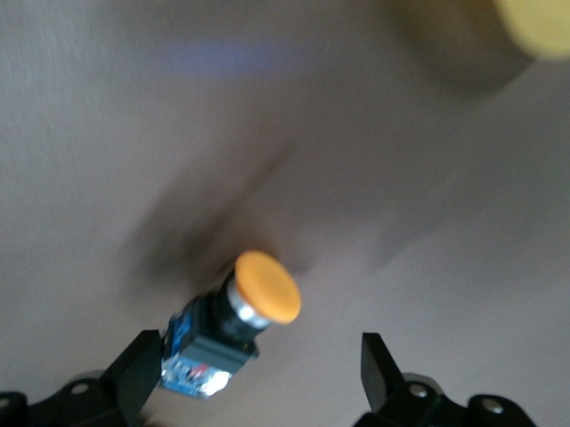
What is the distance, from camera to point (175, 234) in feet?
0.529

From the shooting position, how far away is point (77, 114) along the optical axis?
127 millimetres

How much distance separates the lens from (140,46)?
12.1 centimetres

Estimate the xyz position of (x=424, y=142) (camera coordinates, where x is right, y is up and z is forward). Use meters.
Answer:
(0.066, 0.035, 0.165)

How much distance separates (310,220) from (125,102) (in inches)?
3.79

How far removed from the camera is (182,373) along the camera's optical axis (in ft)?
0.537

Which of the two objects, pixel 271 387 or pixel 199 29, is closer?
pixel 199 29

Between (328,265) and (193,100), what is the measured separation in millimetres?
109

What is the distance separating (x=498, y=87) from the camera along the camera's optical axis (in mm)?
157

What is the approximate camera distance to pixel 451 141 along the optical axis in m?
0.168

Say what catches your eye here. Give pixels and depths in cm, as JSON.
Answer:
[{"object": "yellow button", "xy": [236, 325], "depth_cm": 15.9}]

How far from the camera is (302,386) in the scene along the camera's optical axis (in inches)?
9.39

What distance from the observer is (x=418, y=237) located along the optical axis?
0.193m

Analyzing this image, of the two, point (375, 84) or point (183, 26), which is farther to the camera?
point (375, 84)

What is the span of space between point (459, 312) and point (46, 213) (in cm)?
24.7

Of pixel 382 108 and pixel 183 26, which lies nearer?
pixel 183 26

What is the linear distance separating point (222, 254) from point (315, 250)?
1.92 inches

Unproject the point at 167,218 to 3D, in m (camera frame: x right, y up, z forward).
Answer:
(-0.054, -0.002, 0.157)
